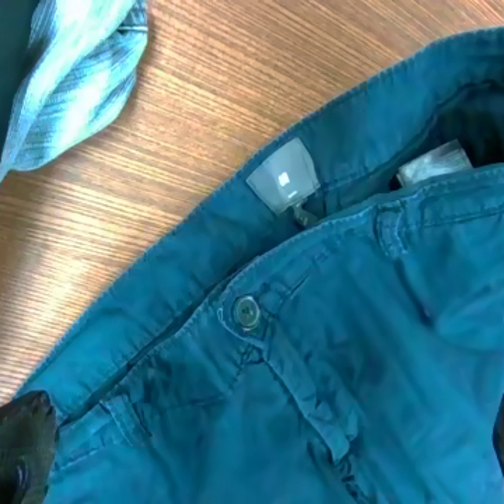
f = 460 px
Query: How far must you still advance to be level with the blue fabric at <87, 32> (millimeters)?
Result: About 122 mm along the axis.
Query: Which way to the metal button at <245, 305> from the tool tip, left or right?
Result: For the metal button at <245, 305>, it's left.
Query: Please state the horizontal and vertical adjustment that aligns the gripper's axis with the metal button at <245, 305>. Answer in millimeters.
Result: Move the gripper 19 mm left and 70 mm down.
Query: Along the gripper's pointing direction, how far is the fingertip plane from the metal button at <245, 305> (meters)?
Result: Around 0.150 m forward.
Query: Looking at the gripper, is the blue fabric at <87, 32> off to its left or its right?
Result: Left, I think.
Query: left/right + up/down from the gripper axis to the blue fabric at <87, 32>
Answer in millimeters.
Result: To line the gripper up with the blue fabric at <87, 32> in its own frame, it should move 73 mm left and 72 mm up.
